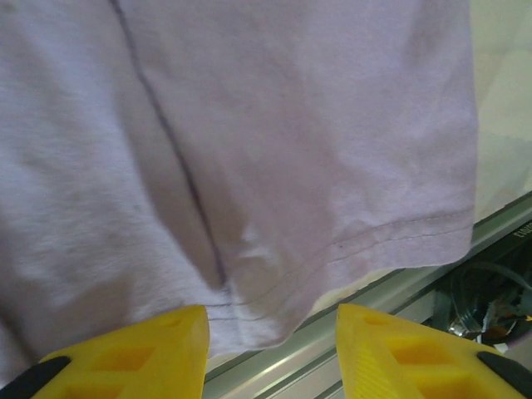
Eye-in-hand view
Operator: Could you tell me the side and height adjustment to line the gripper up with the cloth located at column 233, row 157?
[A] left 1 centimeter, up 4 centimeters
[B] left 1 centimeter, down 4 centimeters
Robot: A
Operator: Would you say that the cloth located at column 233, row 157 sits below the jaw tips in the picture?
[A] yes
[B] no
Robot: B
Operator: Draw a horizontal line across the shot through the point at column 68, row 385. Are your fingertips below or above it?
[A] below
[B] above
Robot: B
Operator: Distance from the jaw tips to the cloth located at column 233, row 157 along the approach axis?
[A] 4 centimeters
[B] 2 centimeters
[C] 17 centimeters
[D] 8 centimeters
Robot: B
